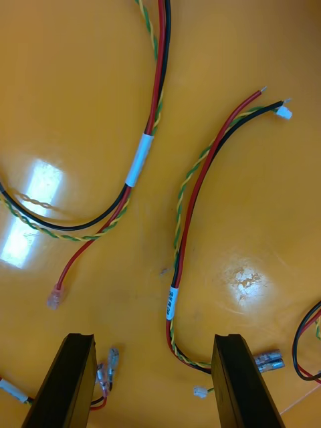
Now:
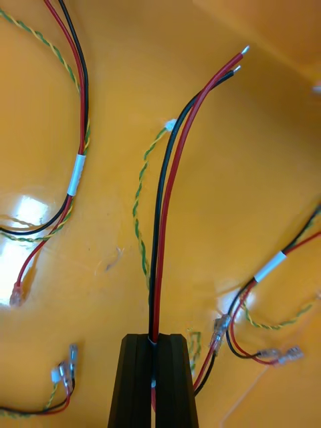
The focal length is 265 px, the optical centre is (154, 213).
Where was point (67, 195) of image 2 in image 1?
[125, 186]
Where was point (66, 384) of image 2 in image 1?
[104, 387]
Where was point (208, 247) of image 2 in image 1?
[287, 256]
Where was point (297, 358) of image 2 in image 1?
out of view
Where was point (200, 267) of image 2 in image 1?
[273, 277]
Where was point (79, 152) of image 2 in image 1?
[146, 132]
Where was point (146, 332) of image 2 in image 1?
[197, 341]
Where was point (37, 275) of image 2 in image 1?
[80, 274]
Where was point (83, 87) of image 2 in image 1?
[162, 42]
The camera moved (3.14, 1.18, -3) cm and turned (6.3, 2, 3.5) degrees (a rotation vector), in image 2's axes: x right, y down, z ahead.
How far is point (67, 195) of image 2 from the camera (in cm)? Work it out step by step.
In image 1: (125, 186)
Lens distortion: small
With the camera's turn undone = (125, 186) rotated by (-6.3, -2, -3.5) degrees = (115, 217)
Parallax in x = 115 - 67 = 48 px
Pixels from centre = 115 - 154 = -39 px
Depth = (focal length * move right - pixels from centre * move ahead) / parallax = (265 * 3.14 - (-39) * (-3)) / 48 = (832.1 - 117) / 48 = 715.1 / 48 = 14.9 cm
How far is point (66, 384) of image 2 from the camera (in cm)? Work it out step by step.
In image 1: (104, 387)
Lens distortion: small
With the camera's turn undone = (104, 387) rotated by (-6.3, -2, -3.5) degrees = (102, 437)
Parallax in y = 437 - 384 = 53 px
Pixels from centre = 437 - 213 = 224 px
Depth = (focal length * move down - pixels from centre * move ahead) / parallax = (265 * 1.18 - 224 * (-3)) / 53 = (312.7 - (-672)) / 53 = 984.7 / 53 = 18.6 cm
